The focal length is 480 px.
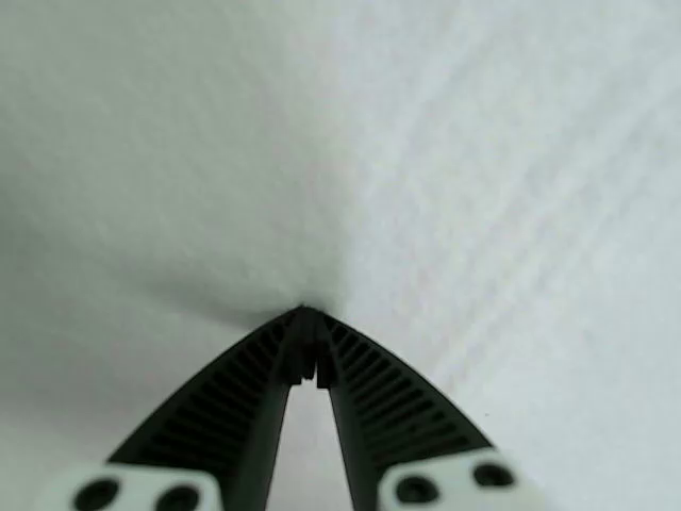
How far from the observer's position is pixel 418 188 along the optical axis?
0.127m

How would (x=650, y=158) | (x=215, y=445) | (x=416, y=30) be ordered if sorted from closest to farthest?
(x=215, y=445) → (x=416, y=30) → (x=650, y=158)

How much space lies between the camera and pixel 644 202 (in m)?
0.141

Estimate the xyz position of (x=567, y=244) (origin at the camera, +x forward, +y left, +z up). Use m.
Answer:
(0.144, -0.068, 0.003)

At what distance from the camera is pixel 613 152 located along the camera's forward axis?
0.131 meters

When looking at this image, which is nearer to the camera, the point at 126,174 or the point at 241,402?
the point at 241,402

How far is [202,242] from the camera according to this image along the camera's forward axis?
127mm

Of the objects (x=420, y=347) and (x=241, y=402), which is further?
(x=420, y=347)

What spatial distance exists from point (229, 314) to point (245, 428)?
0.195 ft

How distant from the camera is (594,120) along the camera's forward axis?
0.125 meters

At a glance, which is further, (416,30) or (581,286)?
(581,286)

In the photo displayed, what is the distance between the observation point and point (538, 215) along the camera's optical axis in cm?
13.7

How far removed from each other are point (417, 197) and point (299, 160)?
0.110 ft

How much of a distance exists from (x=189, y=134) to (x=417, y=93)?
0.177 feet

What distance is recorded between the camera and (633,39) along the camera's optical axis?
11.5 centimetres

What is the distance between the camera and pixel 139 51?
101mm

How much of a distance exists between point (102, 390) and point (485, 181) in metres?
0.132

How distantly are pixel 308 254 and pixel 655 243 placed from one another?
109 millimetres

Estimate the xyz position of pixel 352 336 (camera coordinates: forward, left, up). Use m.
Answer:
(0.113, -0.003, -0.019)

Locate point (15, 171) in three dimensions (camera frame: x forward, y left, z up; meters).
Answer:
(0.112, 0.075, 0.019)

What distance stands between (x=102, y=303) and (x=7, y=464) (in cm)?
7.0

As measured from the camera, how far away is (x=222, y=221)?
125 millimetres

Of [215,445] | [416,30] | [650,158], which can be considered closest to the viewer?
[215,445]
